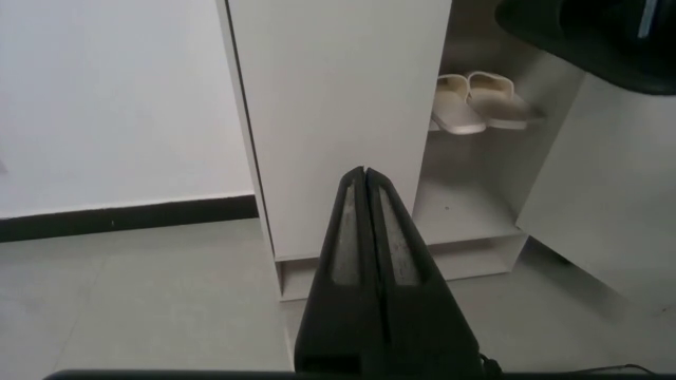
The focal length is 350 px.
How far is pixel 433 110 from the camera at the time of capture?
0.576m

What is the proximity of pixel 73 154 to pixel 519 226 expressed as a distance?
0.917m

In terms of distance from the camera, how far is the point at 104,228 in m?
0.839

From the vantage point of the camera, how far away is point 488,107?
583 mm

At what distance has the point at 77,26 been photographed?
576 mm

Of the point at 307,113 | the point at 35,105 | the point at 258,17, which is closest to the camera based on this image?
the point at 258,17

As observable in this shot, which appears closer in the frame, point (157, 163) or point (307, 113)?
point (307, 113)

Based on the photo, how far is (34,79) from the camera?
2.030 feet

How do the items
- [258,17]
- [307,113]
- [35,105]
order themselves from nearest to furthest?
1. [258,17]
2. [307,113]
3. [35,105]

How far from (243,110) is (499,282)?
25.66 inches

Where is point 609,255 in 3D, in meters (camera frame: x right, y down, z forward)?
(0.433, 0.099, 0.546)

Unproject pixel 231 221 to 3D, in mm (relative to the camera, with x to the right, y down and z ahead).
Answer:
(-268, 70, 880)

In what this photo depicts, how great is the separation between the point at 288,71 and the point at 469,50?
481 millimetres

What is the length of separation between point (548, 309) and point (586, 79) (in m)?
0.466

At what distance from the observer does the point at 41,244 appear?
82.9cm

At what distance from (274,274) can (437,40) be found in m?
0.460

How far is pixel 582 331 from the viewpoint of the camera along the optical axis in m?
0.672

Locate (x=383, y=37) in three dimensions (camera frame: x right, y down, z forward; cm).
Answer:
(5.2, -17.5, 38.7)

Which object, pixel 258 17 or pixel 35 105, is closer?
pixel 258 17

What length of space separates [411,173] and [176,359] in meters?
0.543

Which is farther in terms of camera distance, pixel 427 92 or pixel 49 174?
pixel 49 174

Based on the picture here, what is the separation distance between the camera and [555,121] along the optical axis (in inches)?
22.24

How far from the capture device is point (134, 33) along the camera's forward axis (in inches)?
23.37
